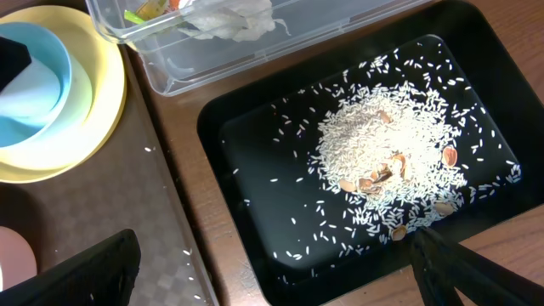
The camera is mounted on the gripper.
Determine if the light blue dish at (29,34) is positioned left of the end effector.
Yes
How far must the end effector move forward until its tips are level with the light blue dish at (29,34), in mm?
201 millimeters
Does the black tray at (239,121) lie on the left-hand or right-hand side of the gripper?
Left
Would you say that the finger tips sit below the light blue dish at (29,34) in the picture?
Yes
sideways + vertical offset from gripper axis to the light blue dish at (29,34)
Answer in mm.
Left by 223 millimeters, then up by 65 millimeters
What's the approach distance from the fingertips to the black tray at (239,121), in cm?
19 centimeters
